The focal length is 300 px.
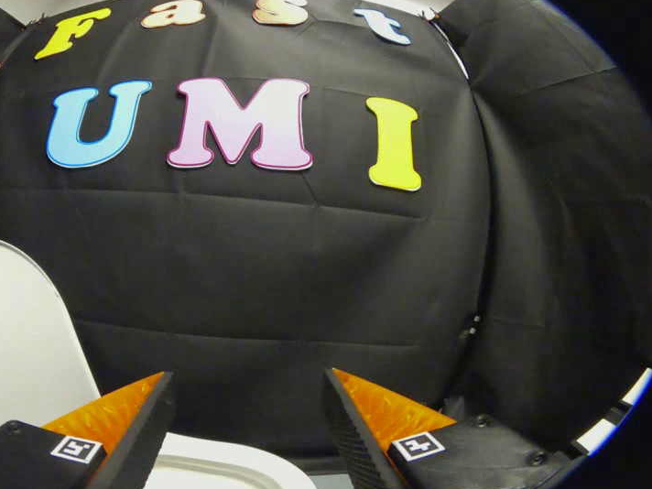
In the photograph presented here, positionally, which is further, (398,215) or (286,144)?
(398,215)

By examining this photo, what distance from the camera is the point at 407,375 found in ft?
2.547

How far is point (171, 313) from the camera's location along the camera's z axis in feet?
2.052

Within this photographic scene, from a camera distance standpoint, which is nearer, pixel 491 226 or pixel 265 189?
pixel 265 189

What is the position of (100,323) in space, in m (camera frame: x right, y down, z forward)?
(-0.552, 0.230, 0.569)

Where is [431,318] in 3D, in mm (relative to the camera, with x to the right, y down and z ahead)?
(309, 229, 794)

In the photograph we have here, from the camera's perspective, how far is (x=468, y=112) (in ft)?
2.794

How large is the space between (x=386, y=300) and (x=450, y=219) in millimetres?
324

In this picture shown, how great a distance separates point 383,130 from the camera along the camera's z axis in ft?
2.554

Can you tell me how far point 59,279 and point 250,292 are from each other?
1.688ft

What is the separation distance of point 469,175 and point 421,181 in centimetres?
19.0

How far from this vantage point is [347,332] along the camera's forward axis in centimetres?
73.3

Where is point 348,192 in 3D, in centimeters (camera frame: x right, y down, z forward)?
(6.0, -14.8, 74.8)

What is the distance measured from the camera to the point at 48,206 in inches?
21.10

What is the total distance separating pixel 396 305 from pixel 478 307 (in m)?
0.304

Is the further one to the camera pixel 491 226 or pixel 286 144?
pixel 491 226

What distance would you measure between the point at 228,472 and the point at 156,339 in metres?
0.416

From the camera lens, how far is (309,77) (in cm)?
74.1

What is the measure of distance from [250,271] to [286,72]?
0.645m

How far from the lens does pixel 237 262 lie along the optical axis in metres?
0.673

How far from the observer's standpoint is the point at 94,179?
0.583 meters
